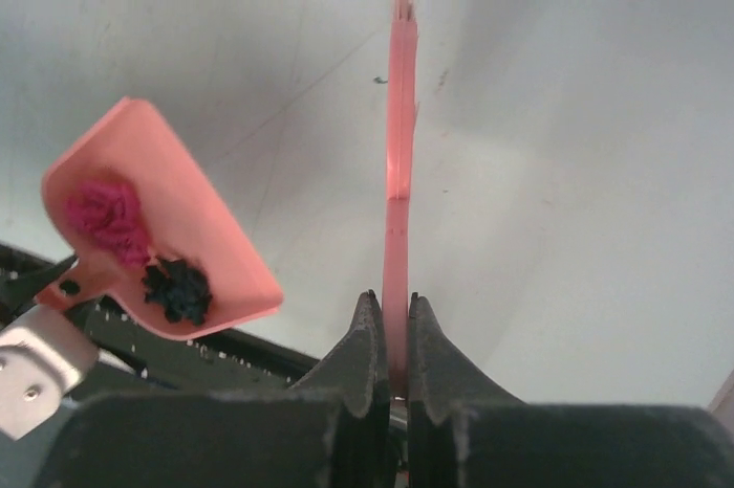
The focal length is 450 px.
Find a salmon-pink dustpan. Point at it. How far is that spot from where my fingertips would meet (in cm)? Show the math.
Where the fingertips would meet: at (399, 303), depth ≈ 14.9 cm
Salmon-pink dustpan: at (130, 151), depth ≈ 26.2 cm
Ahead = object depth − fingertip depth = 26.2 − 14.9 = 11.3 cm
Right of the fingertips ≈ -15.9 cm
Down from the fingertips ≈ -7.6 cm
Total distance = √(ahead² + right² + down²) = √(11.3² + (-15.9)² + (-7.6)²) = 20.9 cm
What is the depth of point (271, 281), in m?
0.282
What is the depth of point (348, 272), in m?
0.394
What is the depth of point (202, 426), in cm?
3.2
